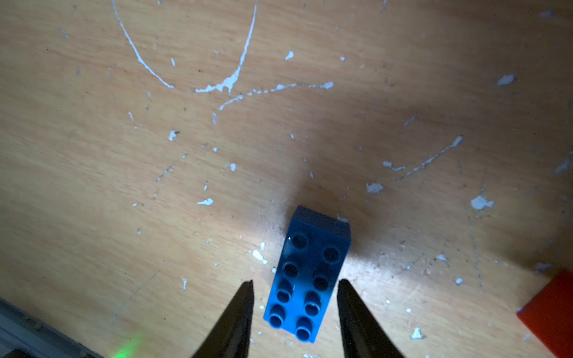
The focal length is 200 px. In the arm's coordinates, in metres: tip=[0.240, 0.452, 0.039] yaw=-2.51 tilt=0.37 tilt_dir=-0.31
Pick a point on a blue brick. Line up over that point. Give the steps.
Blue brick: pixel (309, 248)
Going straight down, the gripper lands at: (295, 280)
Offset right in the image ≈ 0.007 m
Offset up in the image ≈ 0.017 m
Image right, in the arm's axes = (cos(yaw), sin(yaw)) = (cos(-2.51), sin(-2.51)) = (-0.807, -0.590)
Image up, in the arm's axes = (-sin(yaw), cos(yaw)) = (0.590, -0.807)
Move = offset right × image right + offset up × image up = 0.007 × (-0.807, -0.590) + 0.017 × (0.590, -0.807) = (0.004, -0.018) m
Goal = tip + move = (0.240, 0.452) + (0.004, -0.018) = (0.244, 0.434) m
Distance to move = √(0.004² + (-0.018)²) = 0.018 m
Lined up to begin with (within 0.02 m)? 0.018 < 0.02, so yes
